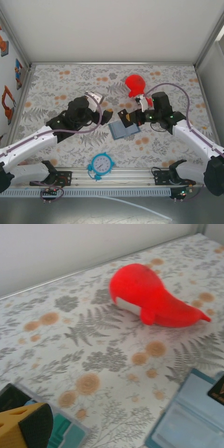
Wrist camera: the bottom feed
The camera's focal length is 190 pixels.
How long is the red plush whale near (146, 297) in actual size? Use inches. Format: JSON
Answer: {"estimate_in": 7.1}
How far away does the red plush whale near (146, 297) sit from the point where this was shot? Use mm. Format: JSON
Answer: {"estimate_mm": 381}
